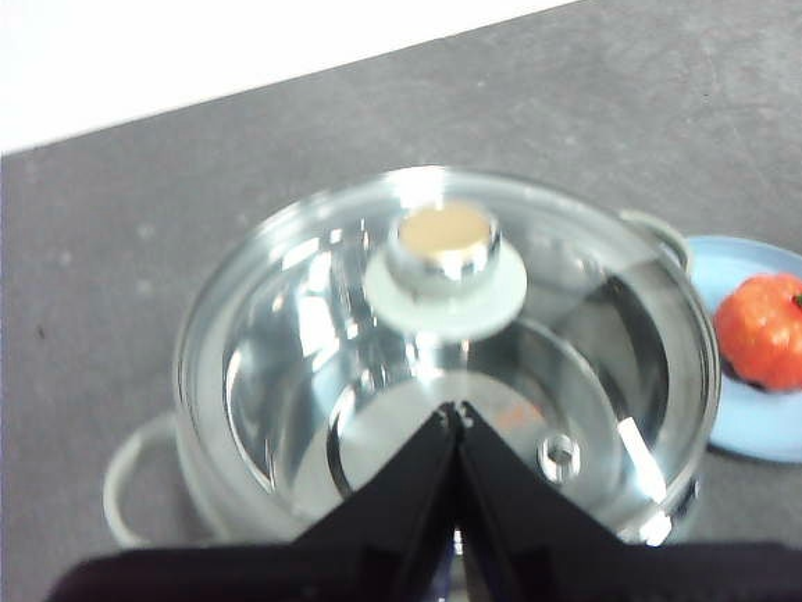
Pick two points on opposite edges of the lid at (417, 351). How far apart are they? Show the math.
Real size ~ 24.3 cm
Edge pixels: (180, 348), (715, 355)
Size in the image = sqrt((715 - 180)**2 + (355 - 348)**2) = 535 px
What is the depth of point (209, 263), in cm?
52.2
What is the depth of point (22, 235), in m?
0.548
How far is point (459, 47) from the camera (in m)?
0.806
